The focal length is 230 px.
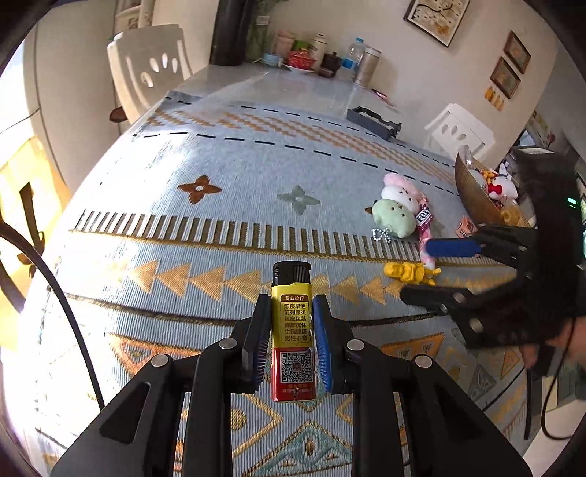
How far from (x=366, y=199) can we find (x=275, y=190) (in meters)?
0.109

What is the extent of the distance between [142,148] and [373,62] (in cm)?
92.4

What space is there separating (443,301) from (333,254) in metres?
0.101

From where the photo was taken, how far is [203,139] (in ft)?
0.825

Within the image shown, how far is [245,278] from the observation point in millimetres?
163

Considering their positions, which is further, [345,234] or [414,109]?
[414,109]

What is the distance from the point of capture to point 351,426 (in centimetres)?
11.3

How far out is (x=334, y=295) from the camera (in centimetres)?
17.1

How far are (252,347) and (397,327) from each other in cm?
14.3

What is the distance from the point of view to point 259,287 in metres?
0.161

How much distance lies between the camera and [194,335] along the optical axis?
0.130 meters

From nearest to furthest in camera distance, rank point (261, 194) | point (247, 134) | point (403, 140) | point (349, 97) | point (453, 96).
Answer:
point (261, 194) < point (247, 134) < point (403, 140) < point (349, 97) < point (453, 96)

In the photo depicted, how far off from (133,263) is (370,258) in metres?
0.206

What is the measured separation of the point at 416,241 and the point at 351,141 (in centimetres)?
20.7

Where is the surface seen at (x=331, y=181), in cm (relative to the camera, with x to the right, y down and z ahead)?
(4.9, -7.6, 25.7)

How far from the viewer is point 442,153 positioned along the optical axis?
19.86 inches

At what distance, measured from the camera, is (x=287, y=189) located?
0.229 m

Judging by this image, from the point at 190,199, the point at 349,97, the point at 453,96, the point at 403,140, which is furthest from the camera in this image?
the point at 453,96

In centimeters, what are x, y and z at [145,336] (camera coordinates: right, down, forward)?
(-9.7, 6.1, 11.9)

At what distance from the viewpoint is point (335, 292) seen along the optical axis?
17.3 centimetres

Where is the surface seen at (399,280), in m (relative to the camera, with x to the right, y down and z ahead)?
(0.105, 0.033, 0.196)

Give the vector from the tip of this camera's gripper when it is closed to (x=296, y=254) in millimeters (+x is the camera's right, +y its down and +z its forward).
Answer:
(5, -27, 55)

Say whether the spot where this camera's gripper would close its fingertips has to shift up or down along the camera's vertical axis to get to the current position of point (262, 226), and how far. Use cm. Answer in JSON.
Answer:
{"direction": "up", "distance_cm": 5.1}

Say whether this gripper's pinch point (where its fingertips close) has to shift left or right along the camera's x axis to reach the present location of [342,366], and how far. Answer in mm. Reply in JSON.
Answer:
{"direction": "right", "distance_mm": 18}

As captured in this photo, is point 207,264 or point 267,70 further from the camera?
point 267,70

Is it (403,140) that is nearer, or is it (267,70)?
(403,140)

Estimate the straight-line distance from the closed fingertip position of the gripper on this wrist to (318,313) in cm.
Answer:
3.3
